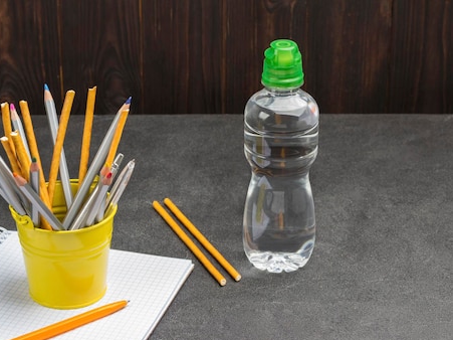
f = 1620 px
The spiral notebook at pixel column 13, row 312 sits 127 cm from the camera.
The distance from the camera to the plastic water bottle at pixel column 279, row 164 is 135 cm.
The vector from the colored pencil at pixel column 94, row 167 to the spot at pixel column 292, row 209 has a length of 19 cm.
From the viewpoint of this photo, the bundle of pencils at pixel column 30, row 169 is 121 cm away.
